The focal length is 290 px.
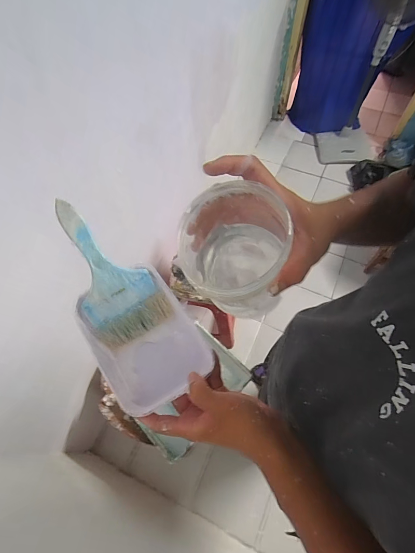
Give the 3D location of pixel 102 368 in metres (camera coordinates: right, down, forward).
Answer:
(-0.125, 0.110, 0.351)

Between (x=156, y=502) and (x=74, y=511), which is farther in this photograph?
(x=156, y=502)

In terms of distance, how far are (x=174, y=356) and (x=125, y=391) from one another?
0.07 m

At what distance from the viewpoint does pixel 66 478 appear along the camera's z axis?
2.866 ft

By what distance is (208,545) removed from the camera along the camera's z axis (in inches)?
35.91

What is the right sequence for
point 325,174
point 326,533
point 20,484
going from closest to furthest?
1. point 326,533
2. point 20,484
3. point 325,174

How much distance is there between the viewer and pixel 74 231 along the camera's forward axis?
1.185 ft

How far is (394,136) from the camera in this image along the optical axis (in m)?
2.09

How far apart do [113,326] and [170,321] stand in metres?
0.07

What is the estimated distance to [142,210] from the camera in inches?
61.91

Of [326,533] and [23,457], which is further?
[23,457]

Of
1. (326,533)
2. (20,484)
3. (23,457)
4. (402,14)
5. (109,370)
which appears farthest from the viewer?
(402,14)

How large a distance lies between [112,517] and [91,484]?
20.9 centimetres

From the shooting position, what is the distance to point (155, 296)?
380 mm

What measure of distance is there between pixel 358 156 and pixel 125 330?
7.369 feet

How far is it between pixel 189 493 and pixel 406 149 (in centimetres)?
230.5

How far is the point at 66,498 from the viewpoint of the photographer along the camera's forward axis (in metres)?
0.74

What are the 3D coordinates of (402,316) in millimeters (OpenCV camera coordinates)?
(251, 51, 377)

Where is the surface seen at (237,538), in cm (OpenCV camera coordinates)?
(11.4, 98.8, 110.7)

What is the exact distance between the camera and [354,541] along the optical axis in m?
0.27

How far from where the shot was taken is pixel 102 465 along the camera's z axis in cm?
115.5

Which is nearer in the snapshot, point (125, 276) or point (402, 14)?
point (125, 276)

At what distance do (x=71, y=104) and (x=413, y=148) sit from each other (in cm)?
205.8
